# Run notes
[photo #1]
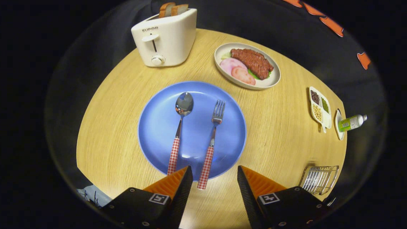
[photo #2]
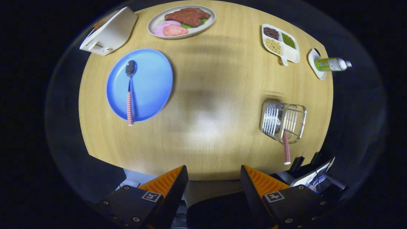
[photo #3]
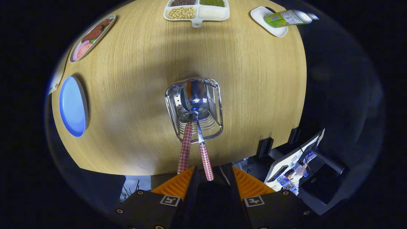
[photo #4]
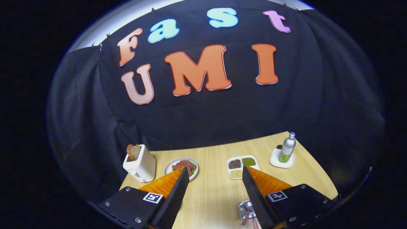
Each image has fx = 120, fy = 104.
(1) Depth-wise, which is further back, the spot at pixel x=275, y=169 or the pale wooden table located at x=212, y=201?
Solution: spot at pixel x=275, y=169
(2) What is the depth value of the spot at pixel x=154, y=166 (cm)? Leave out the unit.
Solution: 60.6
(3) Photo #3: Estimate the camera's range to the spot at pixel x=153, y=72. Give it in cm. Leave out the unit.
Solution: 21.9
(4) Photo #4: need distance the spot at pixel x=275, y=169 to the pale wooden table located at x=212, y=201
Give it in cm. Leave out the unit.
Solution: 33.9
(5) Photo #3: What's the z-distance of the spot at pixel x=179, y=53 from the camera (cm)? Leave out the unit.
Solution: 21.4
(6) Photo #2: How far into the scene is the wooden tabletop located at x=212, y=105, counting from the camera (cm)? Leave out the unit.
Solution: 28.9
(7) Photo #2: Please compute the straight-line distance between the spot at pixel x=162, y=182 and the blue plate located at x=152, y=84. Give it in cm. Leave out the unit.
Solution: 25.4
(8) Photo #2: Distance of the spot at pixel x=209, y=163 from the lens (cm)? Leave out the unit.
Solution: 32.4
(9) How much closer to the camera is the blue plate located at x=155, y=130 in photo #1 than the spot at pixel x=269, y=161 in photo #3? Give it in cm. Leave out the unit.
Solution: 59.0
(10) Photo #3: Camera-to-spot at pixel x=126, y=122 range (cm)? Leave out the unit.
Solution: 24.3
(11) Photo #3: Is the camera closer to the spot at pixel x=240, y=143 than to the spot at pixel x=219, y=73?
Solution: no
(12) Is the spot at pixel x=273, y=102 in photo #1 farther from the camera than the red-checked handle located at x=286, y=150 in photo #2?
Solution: yes
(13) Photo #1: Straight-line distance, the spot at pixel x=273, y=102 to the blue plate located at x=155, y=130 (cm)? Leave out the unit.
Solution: 29.8
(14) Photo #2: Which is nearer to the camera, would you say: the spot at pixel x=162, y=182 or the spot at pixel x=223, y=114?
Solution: spot at pixel x=162, y=182
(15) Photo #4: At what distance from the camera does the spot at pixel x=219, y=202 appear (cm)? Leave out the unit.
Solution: 33.7
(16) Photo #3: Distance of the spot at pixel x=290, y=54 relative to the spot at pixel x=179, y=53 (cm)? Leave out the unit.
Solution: 34.0
